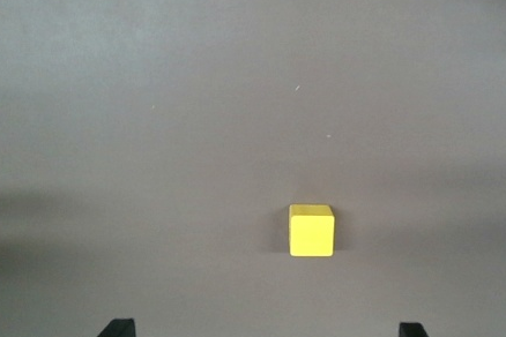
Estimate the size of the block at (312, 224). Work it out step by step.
True span ≈ 6.2 cm
Opposite edges: (312, 204), (312, 256)
Span in pixels = 256 - 204 = 52 px
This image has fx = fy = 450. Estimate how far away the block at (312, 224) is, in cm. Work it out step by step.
Distance from the camera = focal length * true span / span in pixels = 450 * 6.2 / 52 = 53.7 cm
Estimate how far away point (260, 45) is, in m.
0.517
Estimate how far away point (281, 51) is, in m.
0.518
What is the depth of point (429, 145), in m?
0.544
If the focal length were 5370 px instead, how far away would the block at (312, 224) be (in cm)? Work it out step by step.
Distance from the camera = focal length * true span / span in pixels = 5370 * 6.2 / 52 = 640.3 cm
